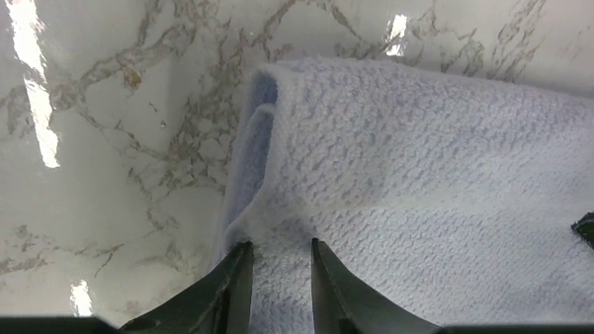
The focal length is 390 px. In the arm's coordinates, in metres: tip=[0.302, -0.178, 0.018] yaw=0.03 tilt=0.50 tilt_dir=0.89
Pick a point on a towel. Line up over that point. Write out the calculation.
Towel: pixel (446, 184)
Spot straight below the gripper: (279, 251)
Offset right in the picture ~ 0.066 m
Offset up in the picture ~ 0.022 m
Picture right, in the arm's axes = (cos(yaw), sin(yaw)) = (cos(0.03), sin(0.03)) = (1.000, 0.030)
Picture up, in the arm's axes = (-sin(yaw), cos(yaw)) = (-0.030, 1.000)
Move = offset right * picture right + offset up * picture up = 0.066 * (1.000, 0.030) + 0.022 * (-0.030, 1.000) = (0.065, 0.024) m
Target = tip + move = (0.302, -0.178) + (0.065, 0.024) = (0.367, -0.154) m
Distance to move = sqrt(0.065**2 + 0.024**2) = 0.069 m
Already lined up (within 0.02 m)? 0.069 >= 0.02, so no
